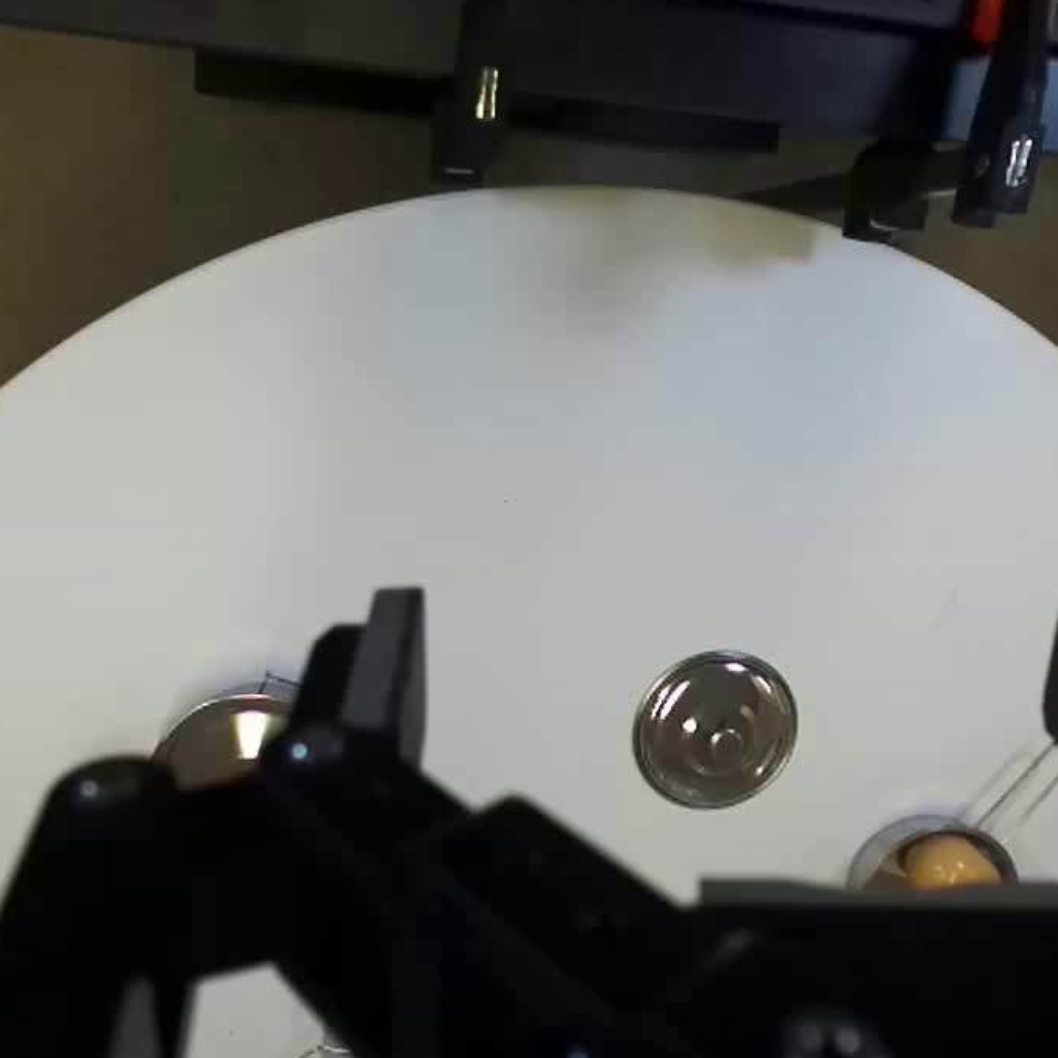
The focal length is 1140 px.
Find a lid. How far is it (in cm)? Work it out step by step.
Location: (713, 718)
Opposite edges: (634, 729), (795, 729)
Size in the image = 795 − 634 = 161 px
Real size ≈ 9.2 cm
Distance = focal length × real size / size in the image = 1140 × 9.2 / 161 = 65.1 cm
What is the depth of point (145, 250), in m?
1.400
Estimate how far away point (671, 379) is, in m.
0.599
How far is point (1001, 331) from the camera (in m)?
0.622
